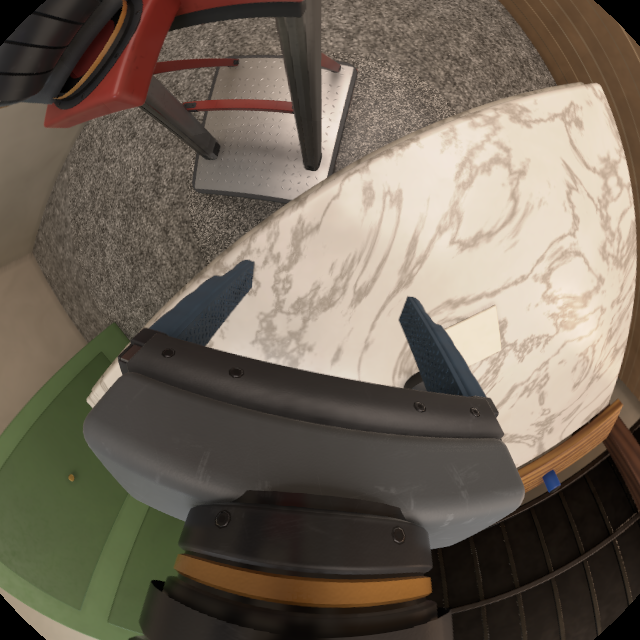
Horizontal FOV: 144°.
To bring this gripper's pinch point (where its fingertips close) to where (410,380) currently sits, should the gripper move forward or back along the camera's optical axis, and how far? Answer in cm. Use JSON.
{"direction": "forward", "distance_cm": 24.4}

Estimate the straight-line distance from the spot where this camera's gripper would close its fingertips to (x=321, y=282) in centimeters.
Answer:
17.7

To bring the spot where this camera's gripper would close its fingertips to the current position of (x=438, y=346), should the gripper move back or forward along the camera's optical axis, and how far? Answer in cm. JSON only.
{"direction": "back", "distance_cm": 7.0}

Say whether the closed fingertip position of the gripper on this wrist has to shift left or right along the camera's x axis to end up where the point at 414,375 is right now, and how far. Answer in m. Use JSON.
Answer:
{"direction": "right", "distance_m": 0.171}

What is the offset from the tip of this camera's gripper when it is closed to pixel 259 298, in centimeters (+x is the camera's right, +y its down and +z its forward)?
(-10.5, -1.1, 19.3)

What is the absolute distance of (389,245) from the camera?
347mm

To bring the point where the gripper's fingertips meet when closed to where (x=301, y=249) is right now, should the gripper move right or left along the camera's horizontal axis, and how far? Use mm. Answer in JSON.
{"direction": "left", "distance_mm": 35}

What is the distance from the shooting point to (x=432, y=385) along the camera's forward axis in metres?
0.130

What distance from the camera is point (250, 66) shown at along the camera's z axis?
1.865 feet

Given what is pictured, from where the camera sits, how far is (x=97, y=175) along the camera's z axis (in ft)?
2.959

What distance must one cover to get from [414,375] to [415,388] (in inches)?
1.05

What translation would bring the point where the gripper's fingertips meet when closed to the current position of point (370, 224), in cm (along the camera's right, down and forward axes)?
(6.3, -11.0, 12.8)

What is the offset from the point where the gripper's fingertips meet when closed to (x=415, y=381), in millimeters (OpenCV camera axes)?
(169, 138, 232)

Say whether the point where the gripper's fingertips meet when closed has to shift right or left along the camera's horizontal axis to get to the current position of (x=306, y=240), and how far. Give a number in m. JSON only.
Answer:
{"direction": "left", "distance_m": 0.027}

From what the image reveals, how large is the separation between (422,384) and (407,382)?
0.034 m

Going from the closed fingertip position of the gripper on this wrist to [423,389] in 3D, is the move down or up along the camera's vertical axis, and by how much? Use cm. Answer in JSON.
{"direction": "down", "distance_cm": 15.2}

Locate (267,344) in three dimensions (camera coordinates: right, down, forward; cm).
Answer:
(-9.3, 4.3, 44.2)

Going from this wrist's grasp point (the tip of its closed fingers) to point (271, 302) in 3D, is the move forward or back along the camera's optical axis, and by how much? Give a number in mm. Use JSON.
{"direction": "forward", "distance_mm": 195}

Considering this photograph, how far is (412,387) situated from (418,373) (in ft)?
0.098

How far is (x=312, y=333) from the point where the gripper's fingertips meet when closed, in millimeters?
224
